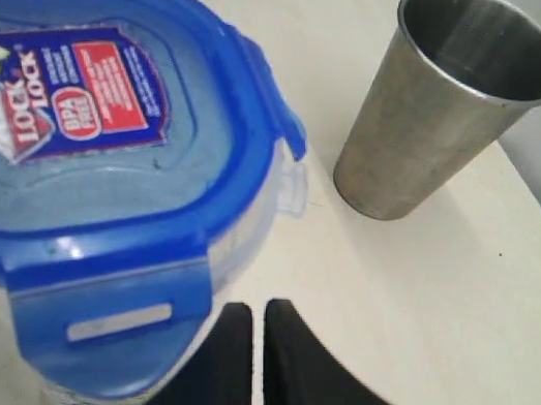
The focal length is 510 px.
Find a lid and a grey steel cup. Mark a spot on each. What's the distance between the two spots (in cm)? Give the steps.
Lid: at (94, 135), depth ~ 9.5 cm
Grey steel cup: at (467, 64), depth ~ 28.4 cm
Difference in the image plane ~ 16.8 cm
Depth difference = 28.4 - 9.5 = 18.9 cm
Straight-line distance = sqrt(difference in the image plane**2 + depth difference**2) = sqrt(16.8**2 + 18.9**2) = 25.3 cm
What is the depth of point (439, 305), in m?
0.303
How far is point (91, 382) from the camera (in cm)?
9.3
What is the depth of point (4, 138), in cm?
9.2
